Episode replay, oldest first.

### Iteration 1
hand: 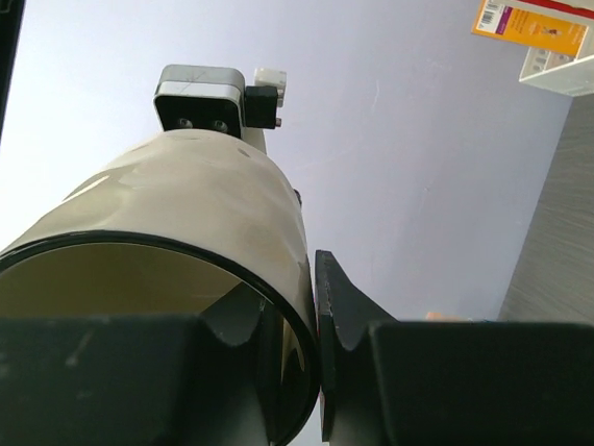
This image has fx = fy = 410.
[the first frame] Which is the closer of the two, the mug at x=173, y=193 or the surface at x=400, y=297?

the mug at x=173, y=193


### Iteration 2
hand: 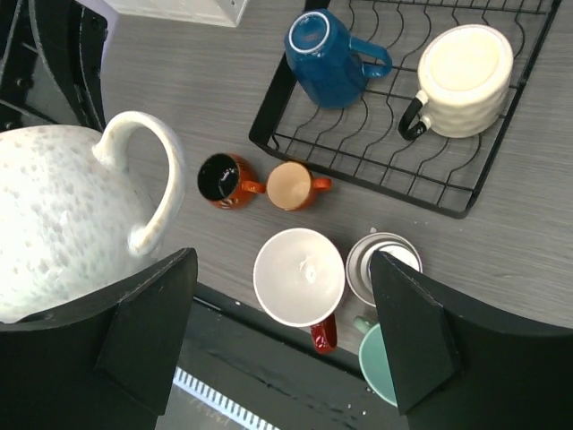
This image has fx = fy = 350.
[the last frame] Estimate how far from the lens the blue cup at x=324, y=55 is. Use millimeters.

374 mm

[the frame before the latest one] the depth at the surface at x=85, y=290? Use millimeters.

125 mm

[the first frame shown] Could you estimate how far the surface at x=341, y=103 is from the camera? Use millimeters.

668 mm

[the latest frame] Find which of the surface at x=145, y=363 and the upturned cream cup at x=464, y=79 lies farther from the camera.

the upturned cream cup at x=464, y=79

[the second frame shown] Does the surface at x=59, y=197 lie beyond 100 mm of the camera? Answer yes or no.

yes

